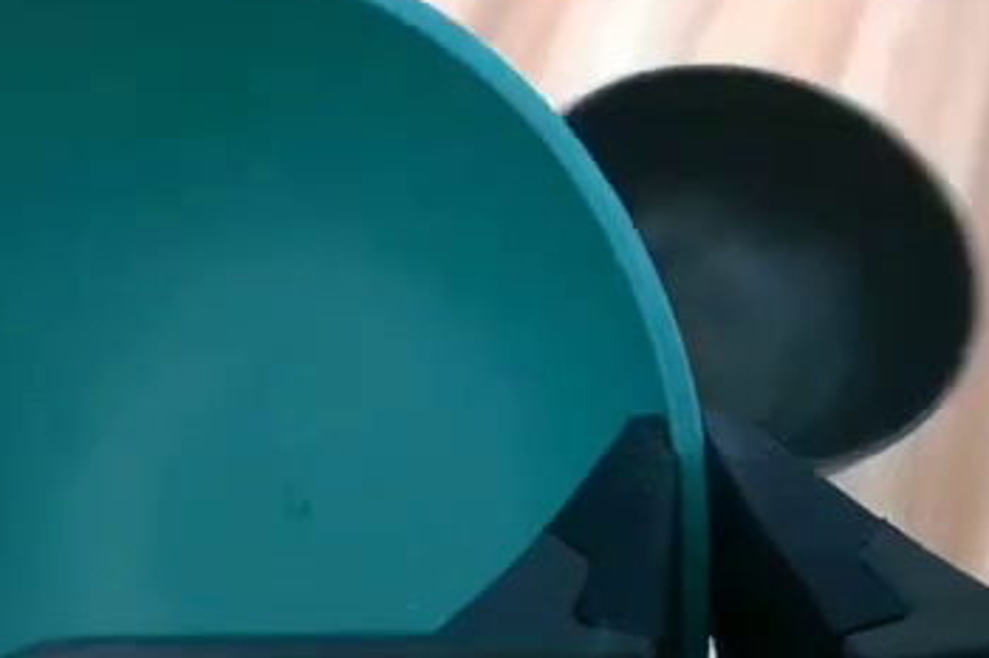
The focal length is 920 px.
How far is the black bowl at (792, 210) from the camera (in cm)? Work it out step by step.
Real span ≈ 13.8 cm
Edge pixels: (716, 68), (892, 438)
Span in the image = √((892 - 716)² + (438 - 68)²) = 410 px
Depth = focal length × real span / span in the image = 920 × 13.8 / 410 = 31.0 cm
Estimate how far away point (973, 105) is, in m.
0.440
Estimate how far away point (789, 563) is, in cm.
6.9
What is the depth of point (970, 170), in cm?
42.3
